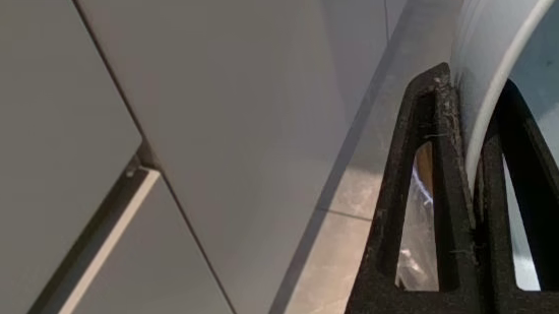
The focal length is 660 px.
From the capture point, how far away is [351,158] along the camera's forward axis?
38.17 inches

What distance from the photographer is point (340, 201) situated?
925mm

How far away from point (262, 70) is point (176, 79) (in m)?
0.14

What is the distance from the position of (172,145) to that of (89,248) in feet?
0.30

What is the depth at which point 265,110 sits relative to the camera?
61.5cm

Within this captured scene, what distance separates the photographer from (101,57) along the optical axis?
392 millimetres

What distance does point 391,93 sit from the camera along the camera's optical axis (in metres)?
1.02

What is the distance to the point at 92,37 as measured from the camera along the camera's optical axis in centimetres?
38.2

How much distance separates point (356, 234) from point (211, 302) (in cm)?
33.4

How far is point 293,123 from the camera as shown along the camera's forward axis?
0.68 m

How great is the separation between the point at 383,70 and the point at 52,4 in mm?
762

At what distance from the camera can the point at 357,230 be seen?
88.6 cm

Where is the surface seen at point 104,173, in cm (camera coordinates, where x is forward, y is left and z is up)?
(41.4, 10.0, -0.9)

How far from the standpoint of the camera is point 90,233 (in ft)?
1.39

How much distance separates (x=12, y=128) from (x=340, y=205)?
2.036 feet

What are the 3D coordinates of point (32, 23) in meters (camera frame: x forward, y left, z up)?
(0.340, 0.116, 0.064)

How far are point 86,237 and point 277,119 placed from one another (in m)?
0.26

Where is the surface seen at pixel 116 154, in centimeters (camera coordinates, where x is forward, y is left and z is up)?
(42.1, 9.4, 0.2)
